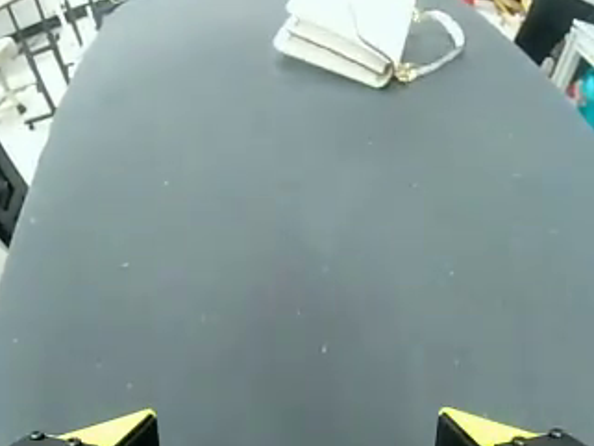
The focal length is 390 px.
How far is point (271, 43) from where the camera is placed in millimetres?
498

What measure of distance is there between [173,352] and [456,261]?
0.214 m

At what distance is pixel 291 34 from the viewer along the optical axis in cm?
40.3

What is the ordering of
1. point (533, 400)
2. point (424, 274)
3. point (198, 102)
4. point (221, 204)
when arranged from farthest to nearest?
point (198, 102), point (221, 204), point (424, 274), point (533, 400)

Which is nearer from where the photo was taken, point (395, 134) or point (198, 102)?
point (395, 134)

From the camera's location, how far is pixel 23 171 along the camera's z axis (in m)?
1.499

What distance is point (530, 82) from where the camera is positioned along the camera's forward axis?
0.467 metres

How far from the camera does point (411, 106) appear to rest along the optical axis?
0.403 metres

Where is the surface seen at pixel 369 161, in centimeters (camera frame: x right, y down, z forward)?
(6.4, -5.5, 34.5)

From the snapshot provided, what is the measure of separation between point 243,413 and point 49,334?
16.1 cm

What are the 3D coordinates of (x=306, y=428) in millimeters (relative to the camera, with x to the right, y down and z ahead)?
(6, 120, 208)

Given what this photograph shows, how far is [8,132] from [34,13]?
1636 mm

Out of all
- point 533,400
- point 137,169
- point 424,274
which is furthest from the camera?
point 137,169

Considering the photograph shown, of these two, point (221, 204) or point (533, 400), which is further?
point (221, 204)

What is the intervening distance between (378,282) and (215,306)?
115 mm

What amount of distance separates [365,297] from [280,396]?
90mm

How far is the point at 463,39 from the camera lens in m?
0.533

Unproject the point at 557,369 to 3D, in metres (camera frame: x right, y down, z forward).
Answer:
(0.190, 0.099, 0.223)

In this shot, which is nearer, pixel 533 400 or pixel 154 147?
pixel 533 400

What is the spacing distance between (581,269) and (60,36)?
3.364 metres

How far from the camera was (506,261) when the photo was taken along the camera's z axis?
0.920ft

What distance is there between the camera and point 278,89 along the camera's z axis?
1.378ft

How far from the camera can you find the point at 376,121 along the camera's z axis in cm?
38.3
